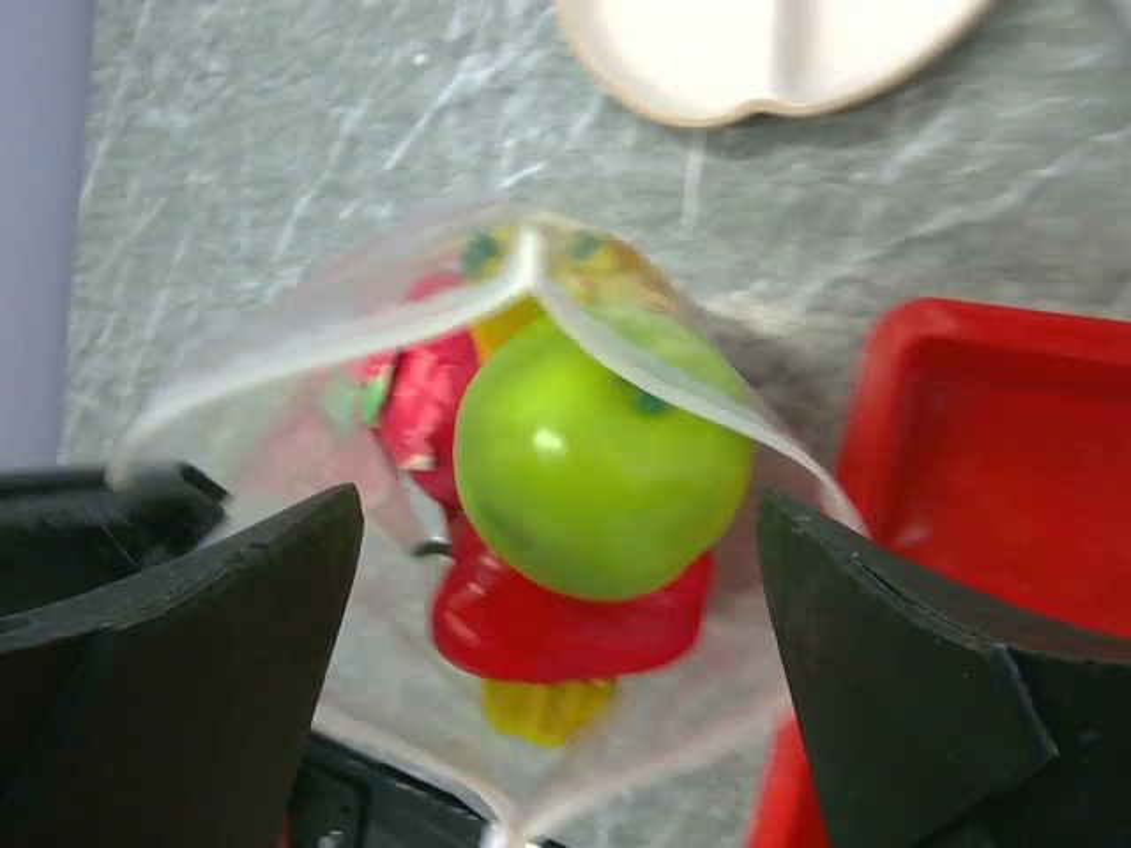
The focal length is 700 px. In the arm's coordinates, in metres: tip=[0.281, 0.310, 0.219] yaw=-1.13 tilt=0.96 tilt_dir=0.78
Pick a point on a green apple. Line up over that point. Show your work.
Green apple: at (598, 486)
Going straight down, the gripper lands at: (601, 496)
Gap right in the picture ~ -0.001 m
Gap up in the picture ~ 0.002 m
Picture right, in the arm's axes = (cos(yaw), sin(yaw)) = (cos(-1.13), sin(-1.13)) = (0.427, -0.904)
Picture up, in the arm's axes = (-sin(yaw), cos(yaw)) = (0.904, 0.427)
Move = gap right * picture right + gap up * picture up = -0.001 * (0.427, -0.904) + 0.002 * (0.904, 0.427) = (0.001, 0.002) m
Target = tip + move = (0.281, 0.310) + (0.001, 0.002) = (0.282, 0.312) m
Length of the move = sqrt(0.001**2 + 0.002**2) = 0.002 m
Already lined up (within 0.02 m)? 0.002 < 0.02, so yes
